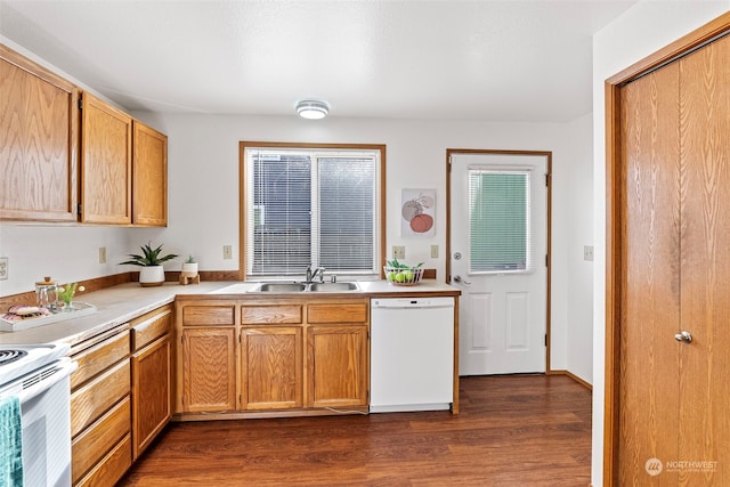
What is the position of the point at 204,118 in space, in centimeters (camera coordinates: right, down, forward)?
(-131, -103, 311)

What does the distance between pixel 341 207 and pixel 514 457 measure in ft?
7.10

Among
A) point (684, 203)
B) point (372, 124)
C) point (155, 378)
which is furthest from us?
point (372, 124)

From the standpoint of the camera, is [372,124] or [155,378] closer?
[155,378]

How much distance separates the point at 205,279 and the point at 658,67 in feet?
10.3

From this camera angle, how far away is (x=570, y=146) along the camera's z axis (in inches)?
132

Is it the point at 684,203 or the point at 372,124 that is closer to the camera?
the point at 684,203

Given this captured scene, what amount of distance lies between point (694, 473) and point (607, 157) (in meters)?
1.30

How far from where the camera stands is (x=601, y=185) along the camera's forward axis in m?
1.82

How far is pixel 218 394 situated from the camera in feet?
8.39

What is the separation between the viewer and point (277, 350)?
258 cm

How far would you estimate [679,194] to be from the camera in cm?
145

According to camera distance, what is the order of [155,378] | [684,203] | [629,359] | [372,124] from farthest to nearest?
[372,124]
[155,378]
[629,359]
[684,203]

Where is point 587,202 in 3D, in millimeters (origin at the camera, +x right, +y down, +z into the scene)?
(1840, -339, 3133)

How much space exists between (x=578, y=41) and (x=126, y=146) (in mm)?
2717

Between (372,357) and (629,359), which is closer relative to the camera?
(629,359)

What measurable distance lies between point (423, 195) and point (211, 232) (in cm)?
180

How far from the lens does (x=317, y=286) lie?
121 inches

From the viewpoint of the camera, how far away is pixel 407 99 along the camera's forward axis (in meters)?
2.78

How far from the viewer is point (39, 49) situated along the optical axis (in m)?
2.02

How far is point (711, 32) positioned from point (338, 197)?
8.01 ft

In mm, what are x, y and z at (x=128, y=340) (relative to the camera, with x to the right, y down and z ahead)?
(-1225, 502, 1966)

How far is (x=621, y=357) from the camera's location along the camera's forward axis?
174 centimetres
